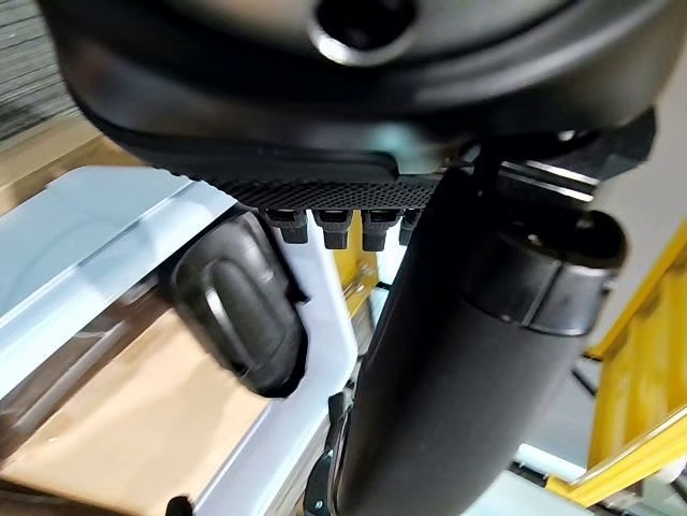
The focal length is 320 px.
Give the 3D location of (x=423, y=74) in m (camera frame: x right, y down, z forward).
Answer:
(0.008, -0.025, 0.042)

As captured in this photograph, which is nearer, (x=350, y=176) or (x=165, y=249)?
(x=350, y=176)

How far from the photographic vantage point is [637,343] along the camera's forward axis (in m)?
0.749

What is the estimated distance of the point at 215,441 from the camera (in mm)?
439

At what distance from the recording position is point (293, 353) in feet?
1.603

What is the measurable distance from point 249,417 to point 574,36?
54.5 centimetres

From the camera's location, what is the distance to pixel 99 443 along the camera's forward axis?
0.995 ft

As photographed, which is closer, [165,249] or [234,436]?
[165,249]

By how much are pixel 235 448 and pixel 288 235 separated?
462 mm

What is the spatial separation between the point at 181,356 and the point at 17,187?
0.305m

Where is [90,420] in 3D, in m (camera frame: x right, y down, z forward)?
(-0.239, 0.134, 0.292)

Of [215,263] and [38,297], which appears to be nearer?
[38,297]

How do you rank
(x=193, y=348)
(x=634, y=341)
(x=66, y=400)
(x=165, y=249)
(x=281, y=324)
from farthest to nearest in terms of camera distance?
(x=634, y=341)
(x=281, y=324)
(x=193, y=348)
(x=66, y=400)
(x=165, y=249)

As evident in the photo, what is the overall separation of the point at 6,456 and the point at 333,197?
351mm

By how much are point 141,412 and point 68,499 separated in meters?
0.089

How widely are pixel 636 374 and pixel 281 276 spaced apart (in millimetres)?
781

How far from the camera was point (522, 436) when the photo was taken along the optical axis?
6.4 centimetres

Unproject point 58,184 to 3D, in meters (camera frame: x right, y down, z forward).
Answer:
(-0.365, -0.105, 0.398)

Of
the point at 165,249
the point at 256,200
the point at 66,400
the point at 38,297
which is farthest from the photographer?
the point at 66,400

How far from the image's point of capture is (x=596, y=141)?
0.162ft

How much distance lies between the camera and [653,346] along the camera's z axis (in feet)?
2.235

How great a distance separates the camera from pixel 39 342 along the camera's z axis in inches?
7.13

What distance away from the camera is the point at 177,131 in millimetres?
51
